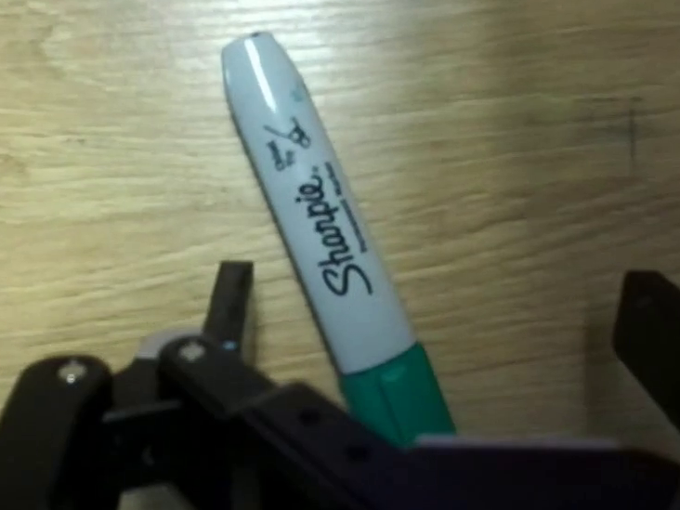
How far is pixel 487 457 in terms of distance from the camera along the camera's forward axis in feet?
0.32

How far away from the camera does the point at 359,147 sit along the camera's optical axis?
0.19 meters

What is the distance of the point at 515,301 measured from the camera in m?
0.20

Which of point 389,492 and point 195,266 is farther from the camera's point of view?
point 195,266

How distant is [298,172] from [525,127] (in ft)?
0.22

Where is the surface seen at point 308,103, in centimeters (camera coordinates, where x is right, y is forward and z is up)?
(-0.8, 17.1, 3.9)

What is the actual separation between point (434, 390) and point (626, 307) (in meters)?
0.05

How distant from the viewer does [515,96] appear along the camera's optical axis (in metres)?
0.19

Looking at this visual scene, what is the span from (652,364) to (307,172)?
8.8 cm

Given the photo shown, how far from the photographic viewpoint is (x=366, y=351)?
171 millimetres

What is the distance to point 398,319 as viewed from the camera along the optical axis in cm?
17.4

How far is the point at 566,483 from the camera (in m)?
0.09

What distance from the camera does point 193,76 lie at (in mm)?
185

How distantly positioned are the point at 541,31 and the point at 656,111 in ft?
0.13

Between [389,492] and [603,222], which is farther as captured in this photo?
[603,222]

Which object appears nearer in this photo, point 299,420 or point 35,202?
point 299,420

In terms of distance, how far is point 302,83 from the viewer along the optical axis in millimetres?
174

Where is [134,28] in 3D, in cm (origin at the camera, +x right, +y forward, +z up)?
(-5.7, 18.2, 6.3)

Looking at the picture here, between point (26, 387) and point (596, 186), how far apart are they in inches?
6.14

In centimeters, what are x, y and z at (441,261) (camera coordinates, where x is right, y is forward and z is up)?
(2.8, 19.4, -0.2)

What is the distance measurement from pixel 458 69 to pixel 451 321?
7.1cm
